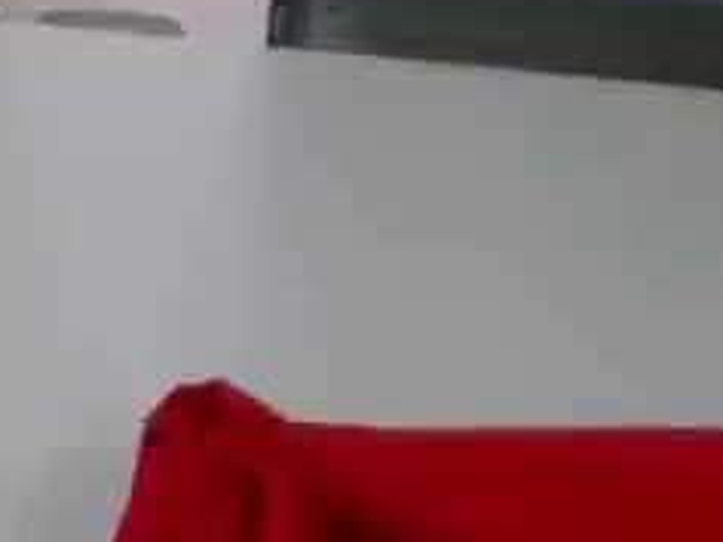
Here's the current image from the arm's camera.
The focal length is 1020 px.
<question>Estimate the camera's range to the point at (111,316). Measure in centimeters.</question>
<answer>The point at (111,316) sits about 31.5 centimeters away.</answer>
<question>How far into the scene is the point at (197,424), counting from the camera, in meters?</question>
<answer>Roughly 0.253 meters from the viewpoint.</answer>
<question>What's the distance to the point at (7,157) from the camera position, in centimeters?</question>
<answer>Estimated at 41.1 centimeters.</answer>
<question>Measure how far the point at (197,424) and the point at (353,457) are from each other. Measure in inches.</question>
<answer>Around 1.6 inches, point to point.</answer>
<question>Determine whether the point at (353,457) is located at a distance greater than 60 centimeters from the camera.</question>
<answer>No</answer>
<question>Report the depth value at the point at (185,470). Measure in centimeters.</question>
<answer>The depth is 23.4 centimeters.</answer>
